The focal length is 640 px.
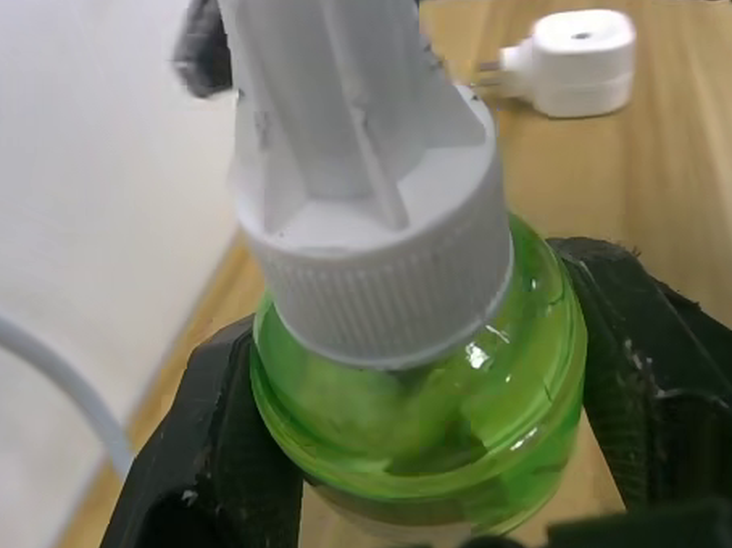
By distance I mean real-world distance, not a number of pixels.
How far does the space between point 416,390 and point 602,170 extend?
0.976 ft

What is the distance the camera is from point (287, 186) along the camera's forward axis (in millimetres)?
62

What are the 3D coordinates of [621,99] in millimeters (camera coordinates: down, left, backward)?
(-101, -147, -362)

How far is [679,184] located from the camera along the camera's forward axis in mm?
317

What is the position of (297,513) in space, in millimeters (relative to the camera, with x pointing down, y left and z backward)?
(31, 9, -81)

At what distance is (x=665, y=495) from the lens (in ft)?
0.221

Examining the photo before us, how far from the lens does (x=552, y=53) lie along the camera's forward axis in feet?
1.140

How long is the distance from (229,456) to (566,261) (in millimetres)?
48

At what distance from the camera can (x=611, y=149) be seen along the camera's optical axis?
0.344 meters

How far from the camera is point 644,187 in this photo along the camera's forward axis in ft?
1.042

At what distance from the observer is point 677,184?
317mm

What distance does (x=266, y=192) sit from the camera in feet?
0.204

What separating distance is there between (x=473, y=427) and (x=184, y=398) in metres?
0.034

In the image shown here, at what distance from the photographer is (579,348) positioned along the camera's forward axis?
0.242 ft

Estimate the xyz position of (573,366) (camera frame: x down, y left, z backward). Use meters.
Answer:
(0.011, -0.024, -0.072)

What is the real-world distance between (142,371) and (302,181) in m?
0.244

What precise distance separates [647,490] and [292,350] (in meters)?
0.042

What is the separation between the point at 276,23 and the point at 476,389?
42 mm
